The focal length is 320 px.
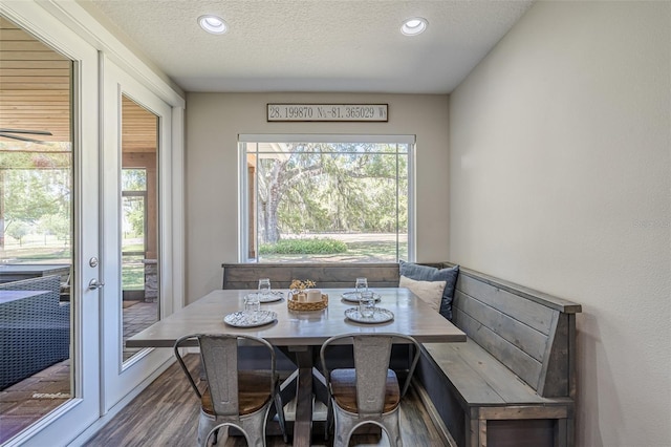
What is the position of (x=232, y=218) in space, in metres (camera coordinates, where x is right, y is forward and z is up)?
(-1.03, 3.16, 0.05)

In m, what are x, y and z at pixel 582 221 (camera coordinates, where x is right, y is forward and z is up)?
(1.20, 1.53, 0.01)

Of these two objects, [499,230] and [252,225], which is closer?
[499,230]

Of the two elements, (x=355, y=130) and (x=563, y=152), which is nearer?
(x=563, y=152)

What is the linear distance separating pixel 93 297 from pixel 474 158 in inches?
115

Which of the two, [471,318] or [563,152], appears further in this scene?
[471,318]

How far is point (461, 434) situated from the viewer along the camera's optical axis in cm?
166

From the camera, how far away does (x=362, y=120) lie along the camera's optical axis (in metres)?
3.16

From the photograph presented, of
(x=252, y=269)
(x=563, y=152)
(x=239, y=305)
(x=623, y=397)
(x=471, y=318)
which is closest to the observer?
(x=623, y=397)

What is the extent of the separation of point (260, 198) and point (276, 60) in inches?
53.3

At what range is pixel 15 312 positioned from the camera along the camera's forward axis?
1.56 m

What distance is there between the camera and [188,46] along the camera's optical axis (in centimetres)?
232

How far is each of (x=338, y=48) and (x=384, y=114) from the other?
98cm

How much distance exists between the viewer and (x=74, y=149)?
6.08 ft

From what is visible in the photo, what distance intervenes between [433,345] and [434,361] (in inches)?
9.8

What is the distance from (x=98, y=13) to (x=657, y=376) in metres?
3.35

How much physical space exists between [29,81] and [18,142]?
13.3 inches

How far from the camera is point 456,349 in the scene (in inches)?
84.8

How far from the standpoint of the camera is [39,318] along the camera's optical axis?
1683 millimetres

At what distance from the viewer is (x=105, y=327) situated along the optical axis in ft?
6.79

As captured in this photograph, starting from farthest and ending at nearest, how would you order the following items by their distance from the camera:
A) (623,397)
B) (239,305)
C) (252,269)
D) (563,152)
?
1. (252,269)
2. (239,305)
3. (563,152)
4. (623,397)

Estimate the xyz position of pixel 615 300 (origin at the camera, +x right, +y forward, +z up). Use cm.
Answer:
(121, 136, -33)

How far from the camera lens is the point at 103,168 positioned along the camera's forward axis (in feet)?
6.74
